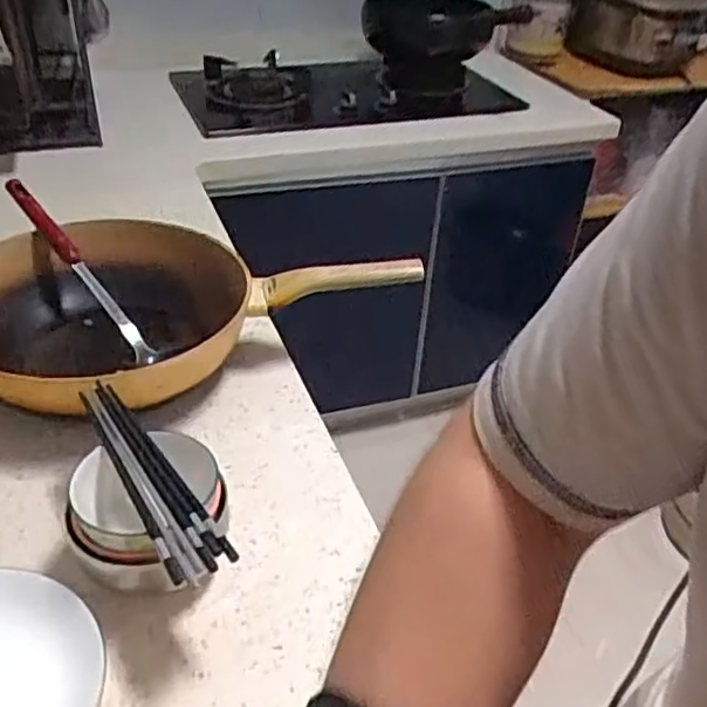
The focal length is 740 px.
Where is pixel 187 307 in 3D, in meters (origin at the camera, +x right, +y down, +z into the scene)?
(-0.220, -0.061, 0.984)

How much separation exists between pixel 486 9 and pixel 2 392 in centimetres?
131.3

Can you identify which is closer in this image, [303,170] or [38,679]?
[38,679]

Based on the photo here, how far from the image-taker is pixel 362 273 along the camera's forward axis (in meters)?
0.83

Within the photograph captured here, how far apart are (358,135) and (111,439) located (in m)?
0.99

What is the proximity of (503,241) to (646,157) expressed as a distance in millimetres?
522

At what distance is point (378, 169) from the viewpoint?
1.48 metres

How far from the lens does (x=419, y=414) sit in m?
1.96

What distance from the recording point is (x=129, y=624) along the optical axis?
594 mm

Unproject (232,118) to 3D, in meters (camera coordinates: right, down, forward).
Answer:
(-0.267, -0.517, 1.630)

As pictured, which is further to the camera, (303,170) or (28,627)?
(303,170)

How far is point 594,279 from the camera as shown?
30.5 cm

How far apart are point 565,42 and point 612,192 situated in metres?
0.40

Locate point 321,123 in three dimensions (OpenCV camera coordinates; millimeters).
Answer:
(-64, -456, 1469)

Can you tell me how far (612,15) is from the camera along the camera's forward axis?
195.7 centimetres

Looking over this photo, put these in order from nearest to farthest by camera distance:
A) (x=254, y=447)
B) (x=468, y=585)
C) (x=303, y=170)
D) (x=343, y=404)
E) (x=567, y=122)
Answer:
(x=468, y=585), (x=254, y=447), (x=303, y=170), (x=567, y=122), (x=343, y=404)

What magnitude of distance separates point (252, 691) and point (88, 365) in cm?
51.2

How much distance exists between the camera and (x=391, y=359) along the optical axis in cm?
180.4

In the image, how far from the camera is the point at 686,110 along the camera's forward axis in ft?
6.37

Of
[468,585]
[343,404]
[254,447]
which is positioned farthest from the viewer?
[343,404]

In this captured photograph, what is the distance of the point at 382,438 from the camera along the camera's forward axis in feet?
6.18

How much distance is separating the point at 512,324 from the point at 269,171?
0.86 m

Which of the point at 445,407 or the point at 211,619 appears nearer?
the point at 211,619
